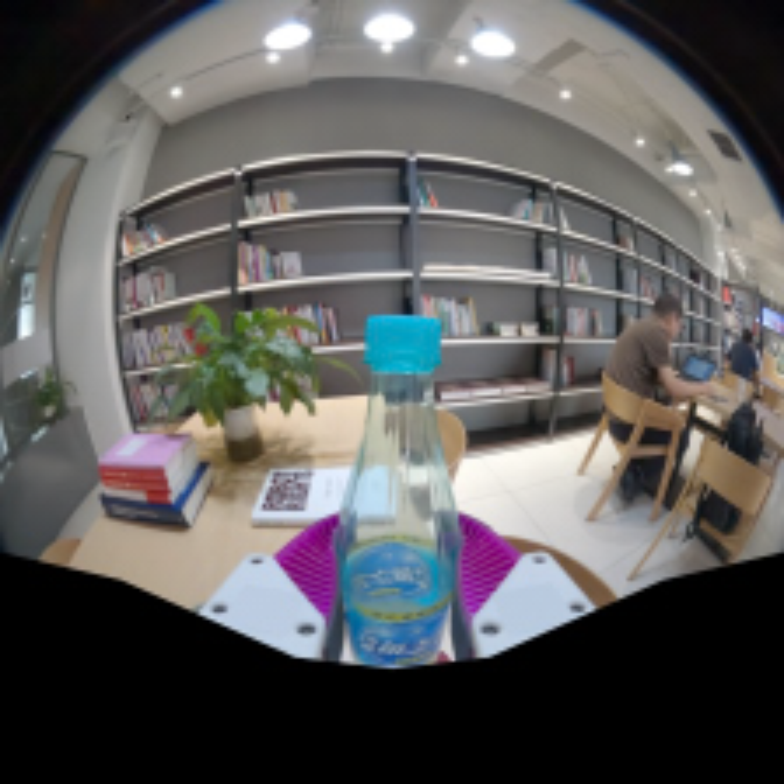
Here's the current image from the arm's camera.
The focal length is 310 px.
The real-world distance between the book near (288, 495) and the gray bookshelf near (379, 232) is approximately 186.1 centimetres.
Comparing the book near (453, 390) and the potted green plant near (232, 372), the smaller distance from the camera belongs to the potted green plant.
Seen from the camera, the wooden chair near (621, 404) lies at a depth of 110.2 centimetres.
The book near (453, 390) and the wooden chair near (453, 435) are 118.5 centimetres apart.
